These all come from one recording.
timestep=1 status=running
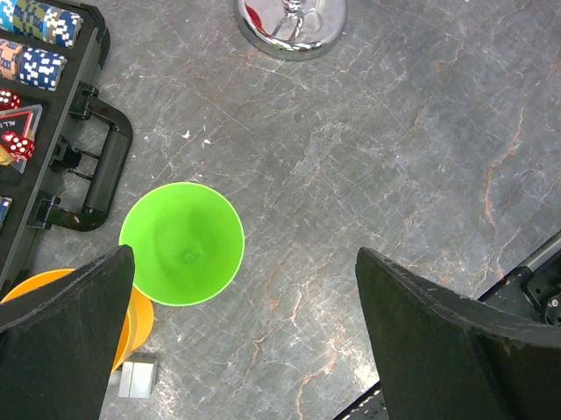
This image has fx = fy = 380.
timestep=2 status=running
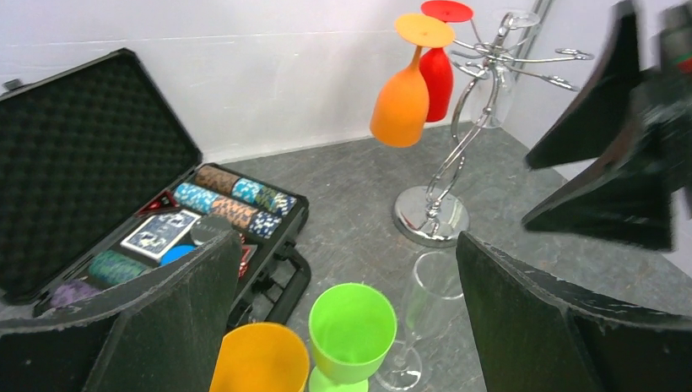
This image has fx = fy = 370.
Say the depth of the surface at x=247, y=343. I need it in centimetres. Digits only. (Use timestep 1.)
40.0

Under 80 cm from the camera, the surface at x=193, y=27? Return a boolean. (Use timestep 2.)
true

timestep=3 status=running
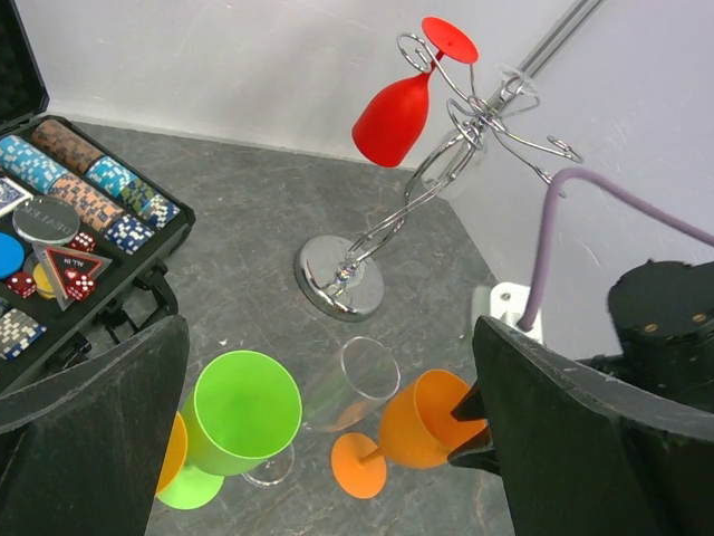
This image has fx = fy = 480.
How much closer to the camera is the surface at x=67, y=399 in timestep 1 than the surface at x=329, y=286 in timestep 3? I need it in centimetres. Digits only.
58.9

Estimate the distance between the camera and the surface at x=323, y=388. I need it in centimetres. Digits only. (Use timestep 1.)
40.5

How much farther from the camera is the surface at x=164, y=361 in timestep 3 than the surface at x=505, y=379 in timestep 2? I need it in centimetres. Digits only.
2.4

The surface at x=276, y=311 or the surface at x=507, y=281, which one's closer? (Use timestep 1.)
surface at x=276, y=311

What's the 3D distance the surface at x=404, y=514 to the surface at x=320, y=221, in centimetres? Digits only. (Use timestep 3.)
44.0

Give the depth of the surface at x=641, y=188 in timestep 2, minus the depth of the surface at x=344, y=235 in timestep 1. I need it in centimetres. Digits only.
-26.6

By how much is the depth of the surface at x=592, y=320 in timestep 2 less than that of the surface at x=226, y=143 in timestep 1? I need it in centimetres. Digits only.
37.8

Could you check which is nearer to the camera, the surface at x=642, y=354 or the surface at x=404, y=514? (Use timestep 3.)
surface at x=642, y=354

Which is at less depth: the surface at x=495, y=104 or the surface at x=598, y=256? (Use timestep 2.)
surface at x=495, y=104

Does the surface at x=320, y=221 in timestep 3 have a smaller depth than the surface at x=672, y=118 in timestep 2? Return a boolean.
false

